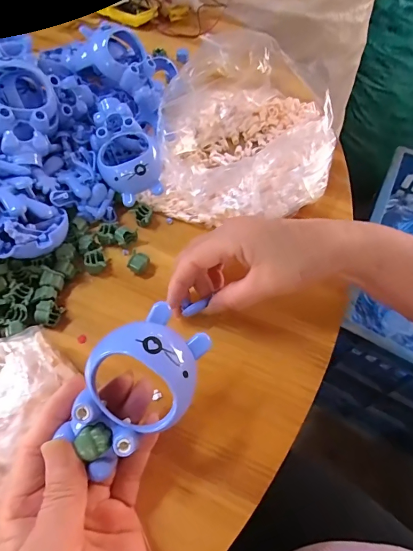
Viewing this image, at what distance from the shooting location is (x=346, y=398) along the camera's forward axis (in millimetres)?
923

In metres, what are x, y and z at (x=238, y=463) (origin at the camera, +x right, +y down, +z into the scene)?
(0.021, 0.121, 0.238)

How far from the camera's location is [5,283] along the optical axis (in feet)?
0.95

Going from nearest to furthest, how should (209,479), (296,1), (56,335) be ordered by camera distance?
(209,479) → (56,335) → (296,1)

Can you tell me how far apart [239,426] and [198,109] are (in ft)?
1.10

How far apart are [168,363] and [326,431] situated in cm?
88.8

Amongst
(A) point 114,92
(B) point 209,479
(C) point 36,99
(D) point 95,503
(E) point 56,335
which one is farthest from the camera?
(A) point 114,92

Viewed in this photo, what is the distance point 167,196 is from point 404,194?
0.99m

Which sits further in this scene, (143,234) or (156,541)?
(143,234)

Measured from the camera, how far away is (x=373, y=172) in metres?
1.50

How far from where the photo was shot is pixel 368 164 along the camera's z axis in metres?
1.49

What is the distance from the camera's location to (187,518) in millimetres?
221

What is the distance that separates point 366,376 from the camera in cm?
81.8

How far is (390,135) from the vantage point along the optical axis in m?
1.36

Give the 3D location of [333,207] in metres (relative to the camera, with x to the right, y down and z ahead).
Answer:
(0.131, -0.070, 0.383)

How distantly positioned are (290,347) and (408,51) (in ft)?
4.32

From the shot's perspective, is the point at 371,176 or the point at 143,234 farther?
the point at 371,176

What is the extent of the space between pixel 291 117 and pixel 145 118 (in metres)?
0.17

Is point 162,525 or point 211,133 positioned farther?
point 211,133

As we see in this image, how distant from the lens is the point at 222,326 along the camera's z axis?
29.5cm

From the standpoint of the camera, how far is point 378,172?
1479mm

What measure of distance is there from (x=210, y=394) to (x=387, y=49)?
4.508 feet

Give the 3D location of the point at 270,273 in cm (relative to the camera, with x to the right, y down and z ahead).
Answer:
(4.3, -0.1, 24.7)
